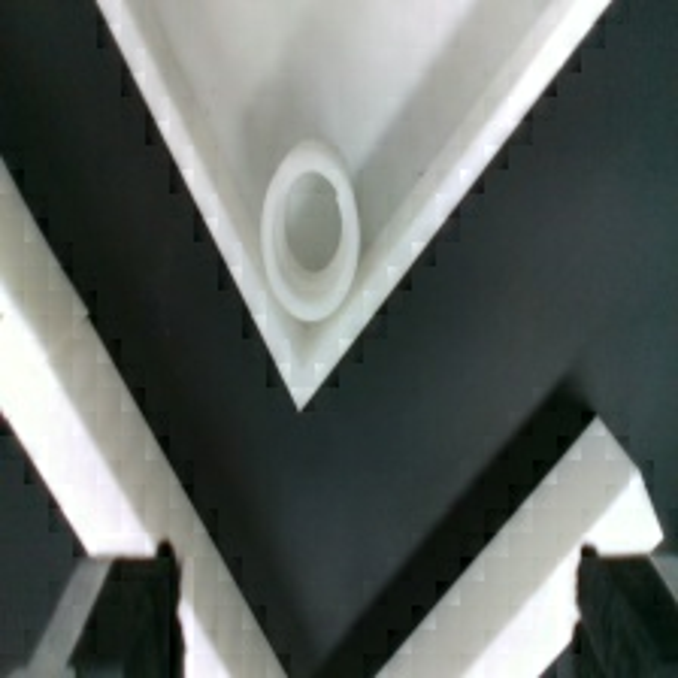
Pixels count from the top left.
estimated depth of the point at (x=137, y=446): 0.184 m.
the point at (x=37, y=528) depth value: 0.206 m.
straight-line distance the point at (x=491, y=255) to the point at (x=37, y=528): 0.203 m.
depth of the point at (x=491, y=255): 0.193 m.
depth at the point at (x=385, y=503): 0.210 m.
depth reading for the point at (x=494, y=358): 0.200 m.
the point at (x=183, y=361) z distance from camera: 0.195 m.
